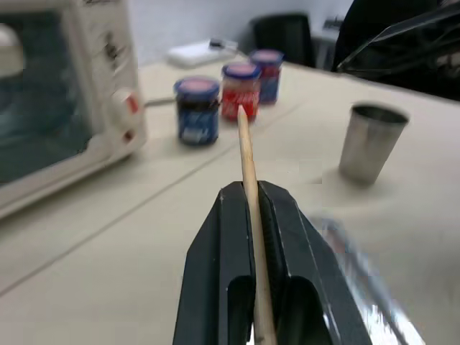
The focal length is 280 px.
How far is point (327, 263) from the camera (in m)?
0.062
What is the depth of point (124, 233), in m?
0.252
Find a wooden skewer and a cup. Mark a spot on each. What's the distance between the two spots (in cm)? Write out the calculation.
Wooden skewer: pixel (246, 152), depth ≈ 11.0 cm
Cup: pixel (371, 141), depth ≈ 31.3 cm
Offset in the image plane ≈ 15.5 cm
Depth offset = 31.3 - 11.0 = 20.3 cm
Distance = √(offset in the image plane² + depth offset²) = √(15.5² + 20.3²) = 25.5 cm
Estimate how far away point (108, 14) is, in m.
0.237
